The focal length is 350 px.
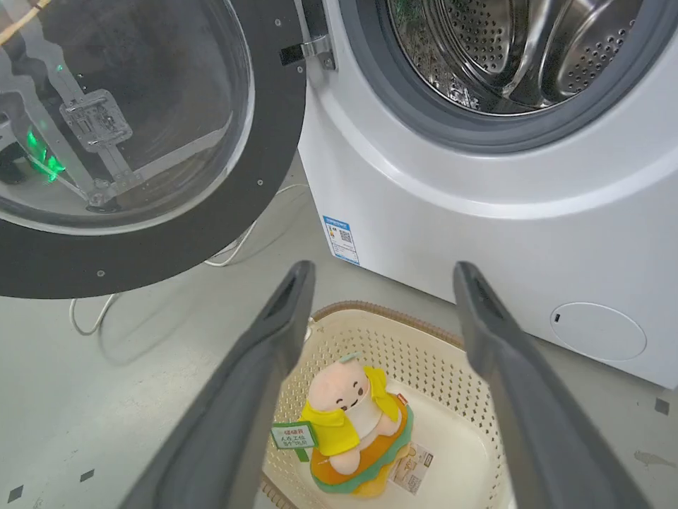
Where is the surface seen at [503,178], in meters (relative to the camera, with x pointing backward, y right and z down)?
(-0.397, 0.196, -0.092)

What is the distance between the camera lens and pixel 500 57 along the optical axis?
64.0 cm

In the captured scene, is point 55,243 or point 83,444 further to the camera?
point 83,444

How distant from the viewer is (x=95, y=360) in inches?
29.37

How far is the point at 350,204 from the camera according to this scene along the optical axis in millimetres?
597

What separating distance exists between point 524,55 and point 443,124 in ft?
1.198

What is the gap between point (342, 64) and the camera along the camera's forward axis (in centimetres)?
45.2

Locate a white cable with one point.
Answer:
(72,317)

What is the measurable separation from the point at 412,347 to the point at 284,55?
1.325 ft

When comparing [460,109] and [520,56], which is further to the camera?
[520,56]

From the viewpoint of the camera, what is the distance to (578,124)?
312 mm

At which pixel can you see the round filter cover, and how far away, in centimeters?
(599, 333), 42.1 centimeters

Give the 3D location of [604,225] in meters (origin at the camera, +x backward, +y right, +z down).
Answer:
(-0.332, 0.277, -0.030)

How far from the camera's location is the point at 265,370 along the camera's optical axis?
0.077 metres

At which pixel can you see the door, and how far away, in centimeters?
(263, 177), 49.7 centimeters

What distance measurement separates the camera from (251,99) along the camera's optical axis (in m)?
0.436

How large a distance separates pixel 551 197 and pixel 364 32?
0.293m

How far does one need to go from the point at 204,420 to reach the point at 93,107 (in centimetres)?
43.8

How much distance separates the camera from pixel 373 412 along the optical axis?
404mm
